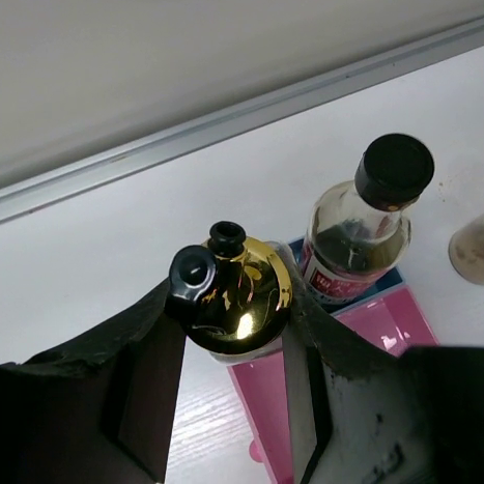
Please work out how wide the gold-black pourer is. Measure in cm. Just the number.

3.9

